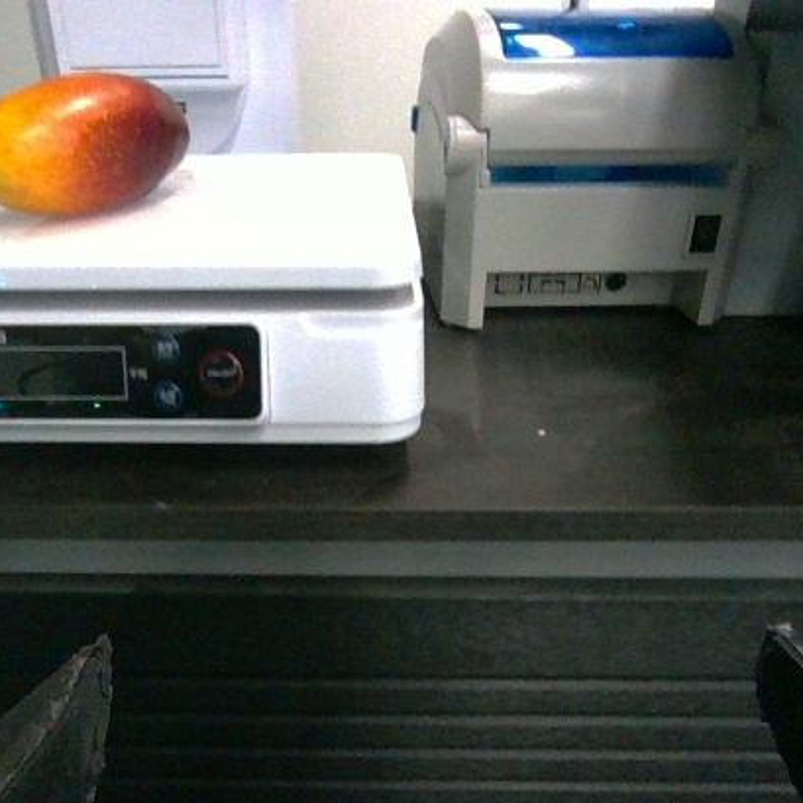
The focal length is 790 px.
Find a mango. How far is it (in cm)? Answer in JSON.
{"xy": [83, 142], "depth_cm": 33.3}
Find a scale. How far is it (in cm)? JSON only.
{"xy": [244, 305], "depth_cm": 29.7}
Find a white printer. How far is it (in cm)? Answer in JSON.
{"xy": [584, 138], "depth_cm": 42.6}
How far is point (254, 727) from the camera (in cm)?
35.9
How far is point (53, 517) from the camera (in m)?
0.312
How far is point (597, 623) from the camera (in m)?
0.336
